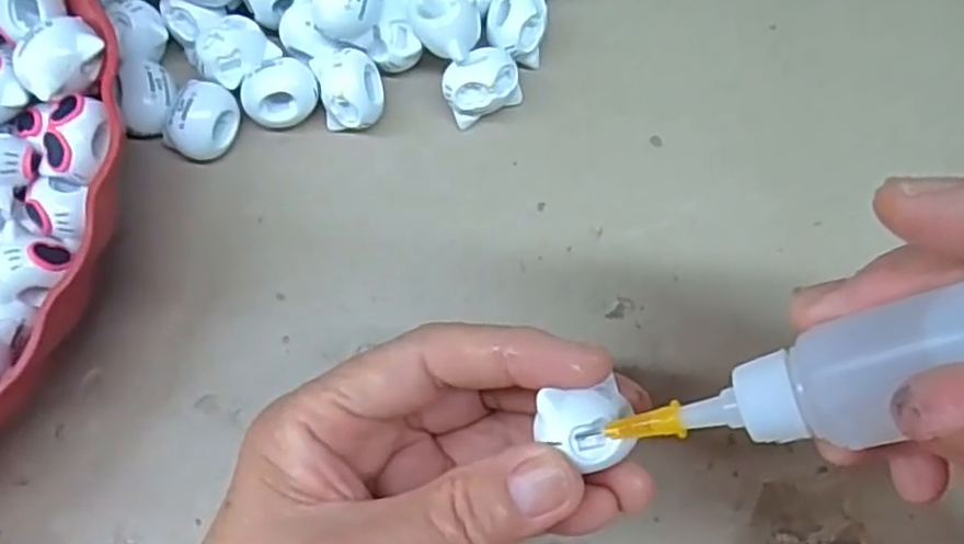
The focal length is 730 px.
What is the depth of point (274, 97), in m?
0.241
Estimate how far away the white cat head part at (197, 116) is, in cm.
24.6
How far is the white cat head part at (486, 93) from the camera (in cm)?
24.7
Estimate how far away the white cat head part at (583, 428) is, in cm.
17.2
